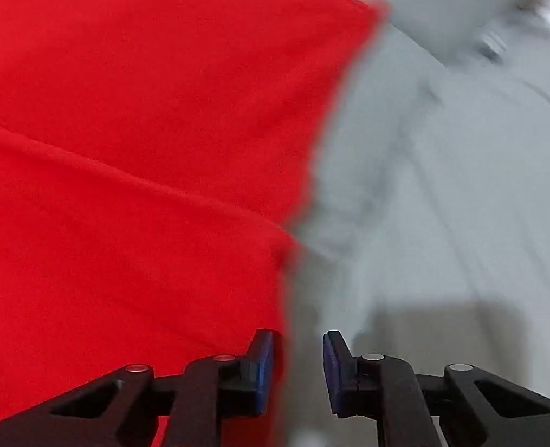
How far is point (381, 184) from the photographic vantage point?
0.28 meters

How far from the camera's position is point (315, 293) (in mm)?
211

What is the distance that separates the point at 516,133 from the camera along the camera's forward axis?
30.0 cm

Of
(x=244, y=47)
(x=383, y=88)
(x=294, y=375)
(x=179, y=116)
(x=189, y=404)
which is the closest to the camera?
(x=189, y=404)

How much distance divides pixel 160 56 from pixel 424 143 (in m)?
0.22

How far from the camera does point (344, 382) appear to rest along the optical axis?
0.297ft

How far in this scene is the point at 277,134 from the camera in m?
0.25

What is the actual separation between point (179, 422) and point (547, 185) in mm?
306

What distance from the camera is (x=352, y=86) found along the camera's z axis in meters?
0.32

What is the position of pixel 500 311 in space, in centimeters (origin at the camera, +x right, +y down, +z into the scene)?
(13.2, 5.1, 20.6)

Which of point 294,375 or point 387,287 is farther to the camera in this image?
point 387,287

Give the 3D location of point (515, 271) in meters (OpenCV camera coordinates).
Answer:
(0.151, 0.029, 0.220)

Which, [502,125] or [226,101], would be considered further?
[502,125]

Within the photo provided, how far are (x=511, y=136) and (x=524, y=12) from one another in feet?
1.05

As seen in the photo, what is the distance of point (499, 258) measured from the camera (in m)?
0.23

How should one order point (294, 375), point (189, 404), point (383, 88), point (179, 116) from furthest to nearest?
point (383, 88) → point (179, 116) → point (294, 375) → point (189, 404)

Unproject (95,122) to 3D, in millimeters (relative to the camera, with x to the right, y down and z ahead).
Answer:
(-99, -56, 201)

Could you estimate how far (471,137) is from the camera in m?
0.31

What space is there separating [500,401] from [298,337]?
132 millimetres

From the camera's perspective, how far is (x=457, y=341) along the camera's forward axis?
0.661 ft

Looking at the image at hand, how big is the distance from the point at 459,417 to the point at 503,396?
0.037 ft

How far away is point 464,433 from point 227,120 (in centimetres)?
20.8
